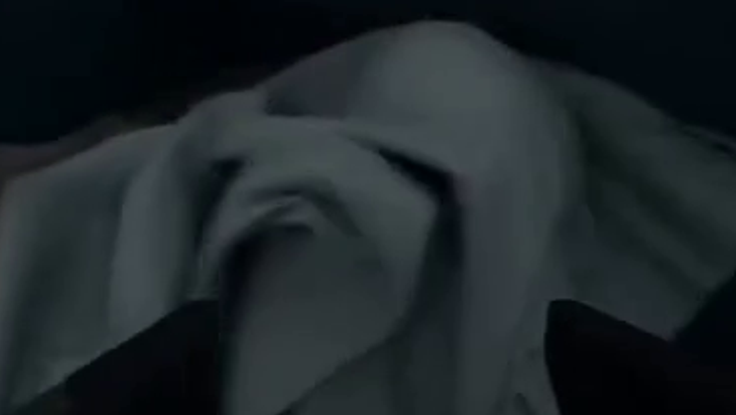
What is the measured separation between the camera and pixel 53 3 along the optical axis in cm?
29.2

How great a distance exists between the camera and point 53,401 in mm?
67

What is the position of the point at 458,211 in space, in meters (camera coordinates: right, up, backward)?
(0.025, -0.001, -0.186)

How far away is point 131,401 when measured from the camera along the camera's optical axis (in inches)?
2.67

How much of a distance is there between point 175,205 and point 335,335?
5.9 centimetres

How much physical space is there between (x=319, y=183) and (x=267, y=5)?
19.9cm

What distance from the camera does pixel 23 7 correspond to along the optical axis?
281 millimetres

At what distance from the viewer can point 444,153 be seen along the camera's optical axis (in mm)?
187

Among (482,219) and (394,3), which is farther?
(394,3)

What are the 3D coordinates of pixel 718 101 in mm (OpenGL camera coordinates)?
(135, 41, -262)

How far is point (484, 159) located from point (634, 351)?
107 mm

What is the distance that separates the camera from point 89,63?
1.042ft

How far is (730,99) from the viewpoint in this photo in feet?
0.847

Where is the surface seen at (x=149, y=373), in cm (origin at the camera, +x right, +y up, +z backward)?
(-2.6, -2.0, -7.5)

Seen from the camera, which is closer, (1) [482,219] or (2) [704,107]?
(1) [482,219]

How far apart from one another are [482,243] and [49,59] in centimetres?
22.9

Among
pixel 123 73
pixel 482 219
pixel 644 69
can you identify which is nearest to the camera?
pixel 482 219

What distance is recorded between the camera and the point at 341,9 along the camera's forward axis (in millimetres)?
318

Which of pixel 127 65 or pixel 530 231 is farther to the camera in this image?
pixel 127 65

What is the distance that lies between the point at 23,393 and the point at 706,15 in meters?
0.260

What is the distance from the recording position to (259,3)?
34.4 cm

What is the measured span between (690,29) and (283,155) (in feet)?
0.521

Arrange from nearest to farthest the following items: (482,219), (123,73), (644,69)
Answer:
(482,219)
(644,69)
(123,73)
